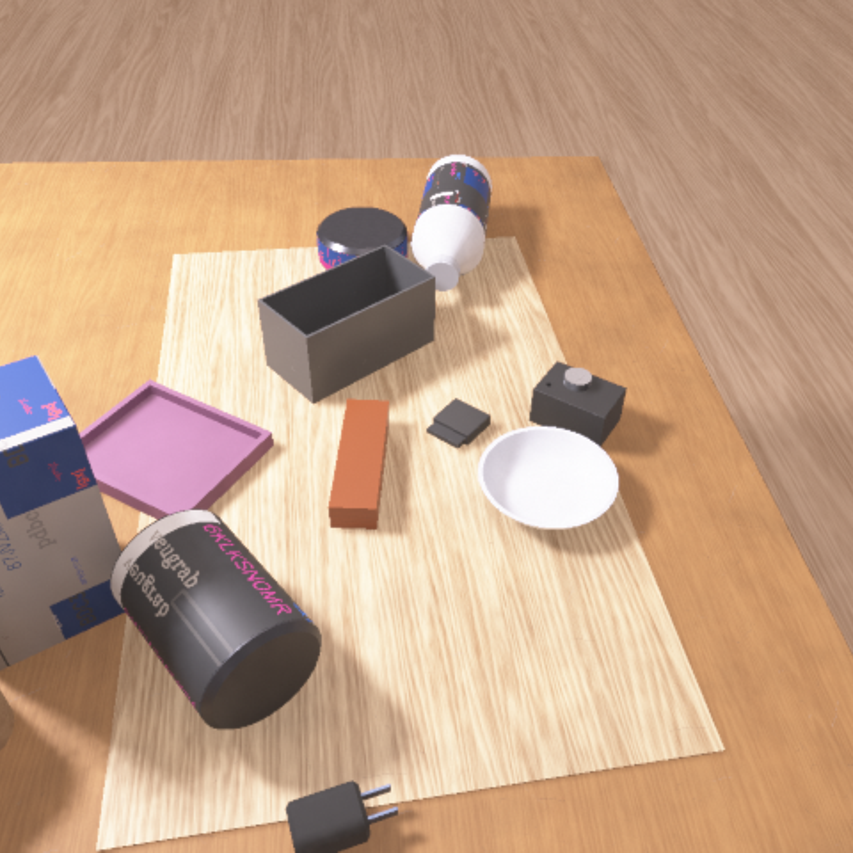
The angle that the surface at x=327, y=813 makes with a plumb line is 90 degrees.
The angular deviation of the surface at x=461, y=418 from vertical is 89 degrees.
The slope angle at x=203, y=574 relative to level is 1 degree.
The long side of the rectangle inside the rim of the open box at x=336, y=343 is 12.4 centimetres.
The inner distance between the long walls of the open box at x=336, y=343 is 6.0 centimetres.
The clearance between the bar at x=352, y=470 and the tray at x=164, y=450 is 5.1 centimetres.
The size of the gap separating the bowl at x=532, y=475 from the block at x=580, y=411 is 1.5 centimetres.
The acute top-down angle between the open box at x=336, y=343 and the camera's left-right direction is 41 degrees.
